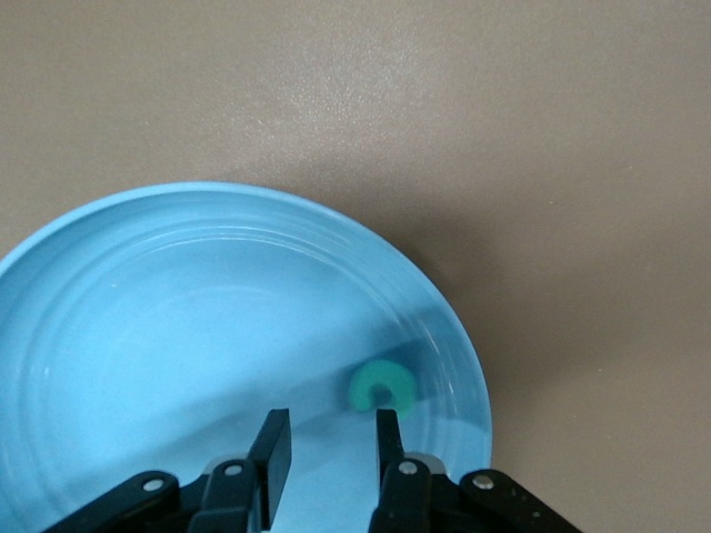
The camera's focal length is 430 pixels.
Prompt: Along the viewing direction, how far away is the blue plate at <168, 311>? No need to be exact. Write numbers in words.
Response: seventeen centimetres

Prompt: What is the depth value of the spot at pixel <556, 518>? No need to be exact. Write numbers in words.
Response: ten centimetres

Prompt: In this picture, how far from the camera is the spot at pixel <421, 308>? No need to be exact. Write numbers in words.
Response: fifteen centimetres

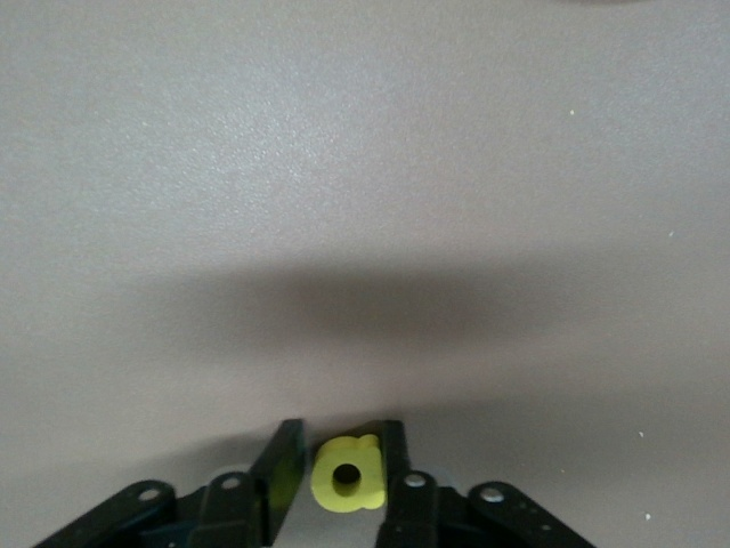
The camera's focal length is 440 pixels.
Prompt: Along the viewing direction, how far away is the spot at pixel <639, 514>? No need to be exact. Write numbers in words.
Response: seventeen centimetres

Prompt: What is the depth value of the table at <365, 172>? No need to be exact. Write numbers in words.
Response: fifteen centimetres

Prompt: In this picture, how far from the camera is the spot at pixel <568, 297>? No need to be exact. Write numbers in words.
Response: sixteen centimetres

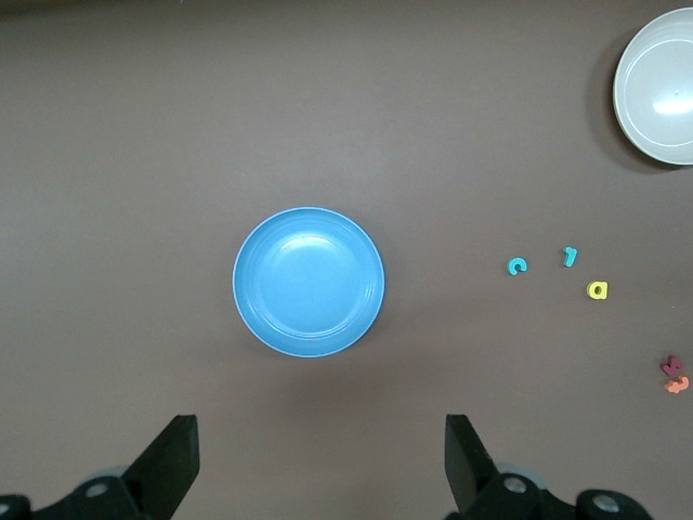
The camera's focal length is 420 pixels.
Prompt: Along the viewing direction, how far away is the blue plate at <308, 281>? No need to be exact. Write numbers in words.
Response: fifty-seven centimetres

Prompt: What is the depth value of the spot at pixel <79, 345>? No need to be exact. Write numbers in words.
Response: fifty-seven centimetres

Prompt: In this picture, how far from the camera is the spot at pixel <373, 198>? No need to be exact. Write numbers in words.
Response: fifty-seven centimetres

